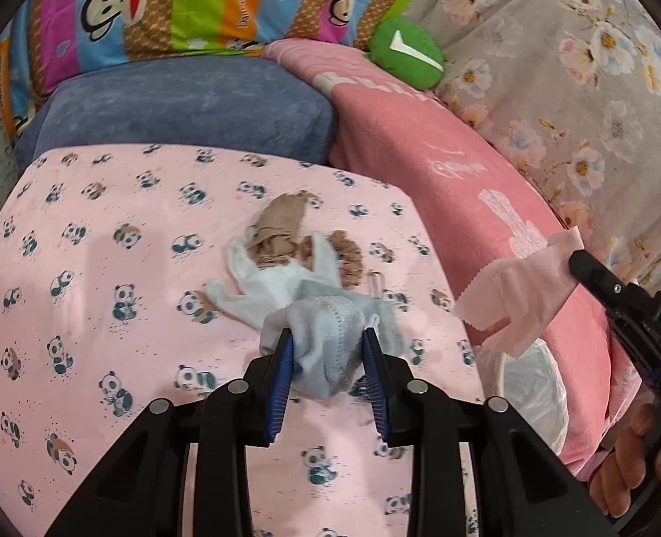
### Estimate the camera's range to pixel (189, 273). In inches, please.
9.0 in

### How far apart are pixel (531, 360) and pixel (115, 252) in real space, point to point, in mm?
634 mm

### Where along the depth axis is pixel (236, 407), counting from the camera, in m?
0.070 m

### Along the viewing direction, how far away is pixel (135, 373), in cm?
16.4 cm

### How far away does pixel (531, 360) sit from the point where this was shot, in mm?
376 mm

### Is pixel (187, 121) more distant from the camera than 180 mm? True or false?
True

